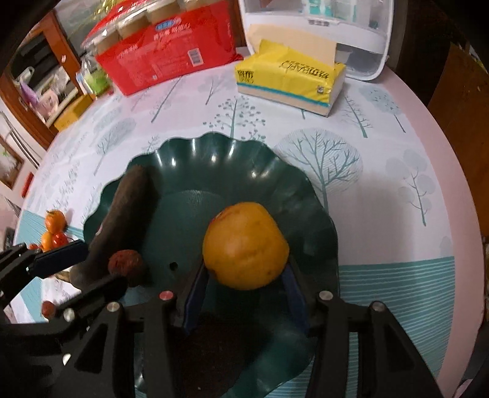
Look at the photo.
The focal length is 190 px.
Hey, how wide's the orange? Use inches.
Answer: around 1.7 inches
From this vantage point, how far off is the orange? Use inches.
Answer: around 3.5 inches
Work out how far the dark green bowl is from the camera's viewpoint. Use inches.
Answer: around 6.4 inches
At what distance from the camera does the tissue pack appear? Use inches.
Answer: around 6.8 inches
